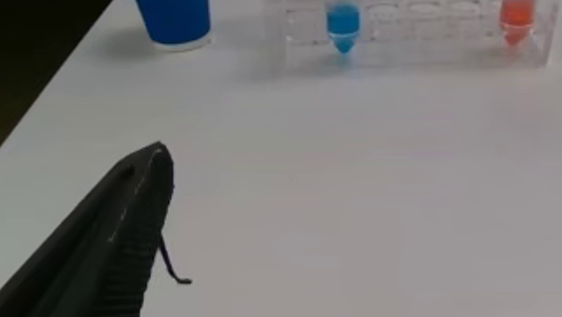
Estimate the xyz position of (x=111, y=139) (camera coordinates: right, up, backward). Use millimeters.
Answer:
(-129, 14, -448)

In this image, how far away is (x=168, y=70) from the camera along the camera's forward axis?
52.4 centimetres

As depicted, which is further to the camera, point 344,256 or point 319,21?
point 319,21

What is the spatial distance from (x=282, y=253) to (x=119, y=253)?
24.8cm

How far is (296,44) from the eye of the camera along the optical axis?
19.57 inches

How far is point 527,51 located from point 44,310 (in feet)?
1.562

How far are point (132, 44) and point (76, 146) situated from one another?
0.539ft

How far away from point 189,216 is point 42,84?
203.8 centimetres

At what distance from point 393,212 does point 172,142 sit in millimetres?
178

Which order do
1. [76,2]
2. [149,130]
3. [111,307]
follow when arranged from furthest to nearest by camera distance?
[76,2]
[149,130]
[111,307]

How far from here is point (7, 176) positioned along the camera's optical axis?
42.5 centimetres

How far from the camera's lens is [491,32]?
0.473 metres

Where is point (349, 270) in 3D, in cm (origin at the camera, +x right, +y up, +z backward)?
(3.9, -6.4, -31.8)

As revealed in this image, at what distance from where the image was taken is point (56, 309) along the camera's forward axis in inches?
3.09

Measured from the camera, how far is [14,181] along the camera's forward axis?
1.373 feet

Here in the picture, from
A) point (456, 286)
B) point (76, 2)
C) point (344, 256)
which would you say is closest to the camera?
point (456, 286)

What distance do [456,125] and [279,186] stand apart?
0.143 m

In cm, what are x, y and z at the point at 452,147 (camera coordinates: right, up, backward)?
(12.2, 0.7, -39.4)

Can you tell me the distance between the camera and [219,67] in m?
0.521

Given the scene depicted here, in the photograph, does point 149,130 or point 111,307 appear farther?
point 149,130

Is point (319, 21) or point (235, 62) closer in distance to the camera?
point (319, 21)

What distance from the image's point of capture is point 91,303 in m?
0.081

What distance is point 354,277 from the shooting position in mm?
314
